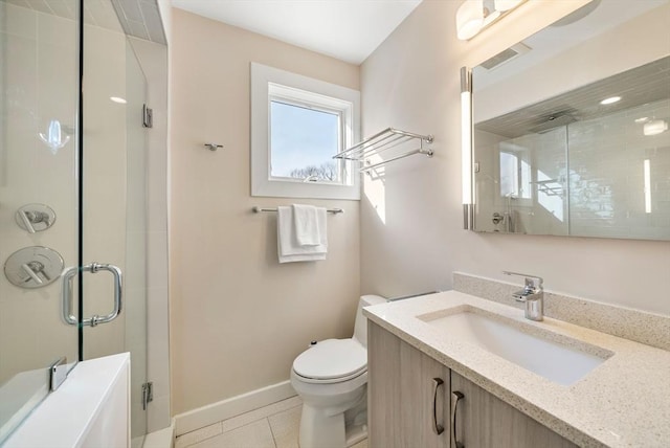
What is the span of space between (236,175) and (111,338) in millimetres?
1037

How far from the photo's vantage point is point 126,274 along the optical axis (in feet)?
4.30

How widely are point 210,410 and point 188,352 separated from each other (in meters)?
0.38

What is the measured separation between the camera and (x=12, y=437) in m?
0.59

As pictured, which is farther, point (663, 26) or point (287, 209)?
point (287, 209)

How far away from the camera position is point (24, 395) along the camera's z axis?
2.26 feet

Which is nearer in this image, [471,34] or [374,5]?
[471,34]

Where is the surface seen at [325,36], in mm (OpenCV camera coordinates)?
(-66, -1253, 1753)

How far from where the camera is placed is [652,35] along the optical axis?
0.73 meters

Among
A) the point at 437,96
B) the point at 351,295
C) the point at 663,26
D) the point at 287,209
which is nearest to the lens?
the point at 663,26

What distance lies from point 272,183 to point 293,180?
0.52ft

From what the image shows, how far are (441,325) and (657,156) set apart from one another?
81cm

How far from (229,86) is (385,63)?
104 cm

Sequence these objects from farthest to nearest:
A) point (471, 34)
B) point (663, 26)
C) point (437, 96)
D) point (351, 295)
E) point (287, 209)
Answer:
1. point (351, 295)
2. point (287, 209)
3. point (437, 96)
4. point (471, 34)
5. point (663, 26)

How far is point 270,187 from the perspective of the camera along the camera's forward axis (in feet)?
5.74

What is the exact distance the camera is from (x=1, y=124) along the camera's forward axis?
85cm

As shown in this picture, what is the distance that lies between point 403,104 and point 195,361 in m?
2.01

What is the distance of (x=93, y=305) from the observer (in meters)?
1.11

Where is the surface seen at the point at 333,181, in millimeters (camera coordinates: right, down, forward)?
(-12, -328, 2035)

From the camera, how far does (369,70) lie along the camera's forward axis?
77.6 inches

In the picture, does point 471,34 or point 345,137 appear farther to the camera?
point 345,137

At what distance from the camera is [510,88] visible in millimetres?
1072

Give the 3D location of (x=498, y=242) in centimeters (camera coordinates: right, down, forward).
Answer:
(70, 8, 113)
